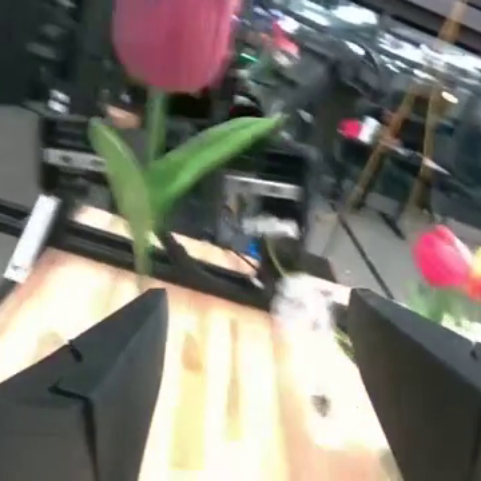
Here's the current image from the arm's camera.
In this frame rotated by 180 degrees, is the green leaf @ (222,142) to the right or left of the red-tinged bloom @ (441,254)?
right
To bring the red-tinged bloom @ (441,254) horizontally closer to the green leaf @ (222,142), is moving it leftward in the image the wrong way?
no
Would the camera flash's light be weaker by the time it reached the green leaf @ (222,142) than at the red-tinged bloom @ (441,254)?
no
If you ran a tape measure from the lens to each object, which of the green leaf @ (222,142) or the red-tinged bloom @ (441,254) would give the smaller reading?
the green leaf
In a NumPy image array indexed as img[row, col] with row 0 at the top, is the row index of the green leaf @ (222,142) larger than that of the red-tinged bloom @ (441,254)?
no
If each object's y is its pixel distance from the top edge of the image, which is nearer zero, the red-tinged bloom @ (441,254) or the green leaf @ (222,142)?
the green leaf
